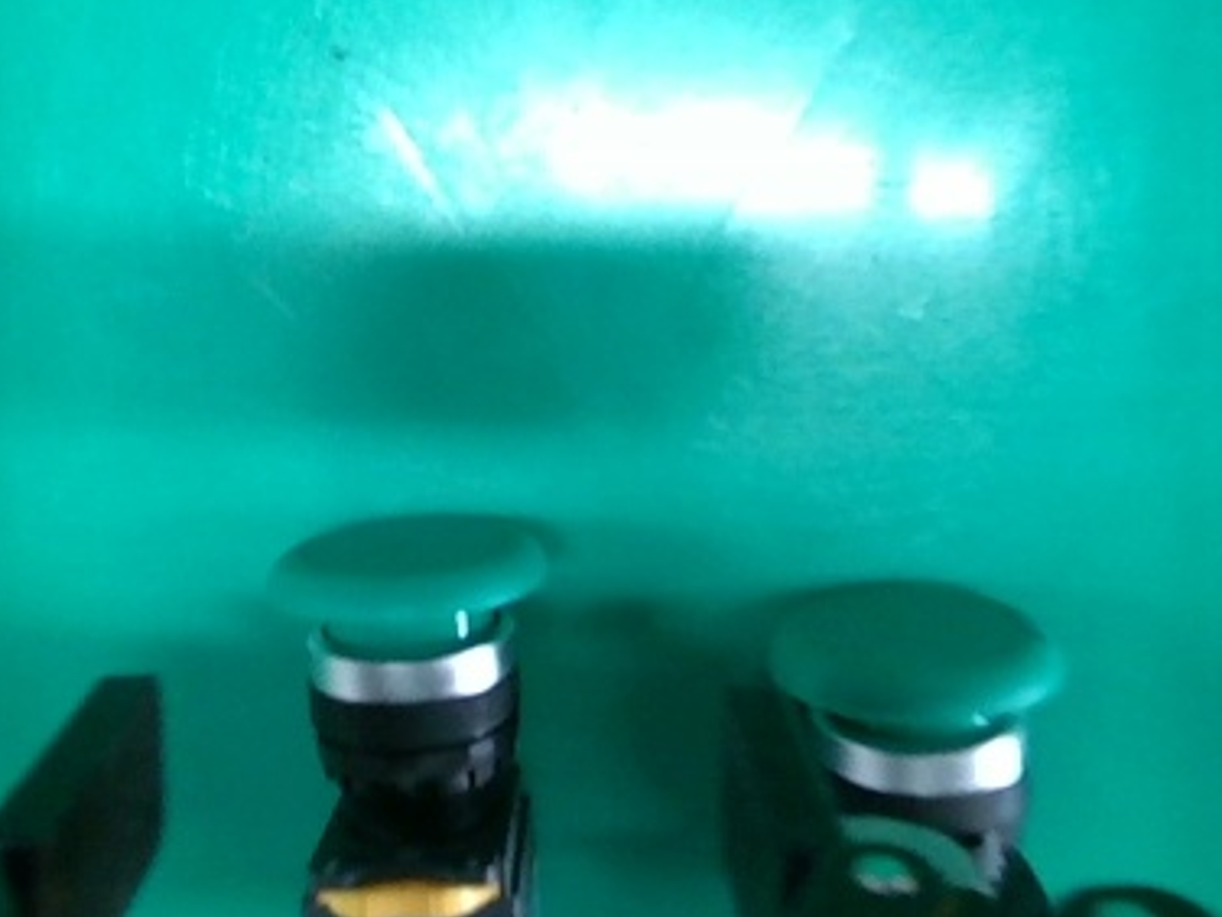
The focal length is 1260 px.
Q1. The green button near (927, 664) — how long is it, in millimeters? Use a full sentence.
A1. The true length of the green button near (927, 664), not its pixel size, is 40 mm.

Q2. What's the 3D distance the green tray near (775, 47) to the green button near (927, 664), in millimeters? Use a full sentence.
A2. The distance of the green tray near (775, 47) from the green button near (927, 664) is about 92 mm.

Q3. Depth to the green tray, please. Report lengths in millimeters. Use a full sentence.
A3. The range from the camera to the green tray is 190 mm.

